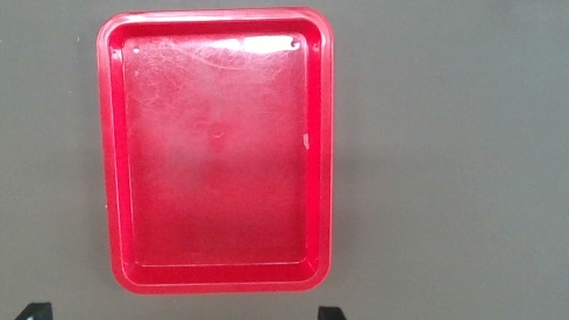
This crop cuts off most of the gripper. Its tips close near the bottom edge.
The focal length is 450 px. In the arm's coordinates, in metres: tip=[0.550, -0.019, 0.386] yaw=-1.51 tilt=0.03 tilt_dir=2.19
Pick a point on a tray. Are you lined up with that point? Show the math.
Tray: pixel (218, 97)
Spot straight below the gripper: (214, 159)
Gap right in the picture ≈ 0.006 m
Gap up in the picture ≈ 0.076 m
Picture right, in the arm's axes = (cos(yaw), sin(yaw)) = (cos(-1.51), sin(-1.51)) = (0.061, -0.998)
Picture up, in the arm's axes = (-sin(yaw), cos(yaw)) = (0.998, 0.061)
Move = gap right · picture right + gap up · picture up = 0.006 · (0.061, -0.998) + 0.076 · (0.998, 0.061) = (0.076, -0.001) m
New position = tip + move = (0.550, -0.019) + (0.076, -0.001) = (0.626, -0.020) m
Distance to move = √(0.076² + (-0.001)²) = 0.076 m
Lined up (within 0.02 m)? 0.076 ≥ 0.02, so no
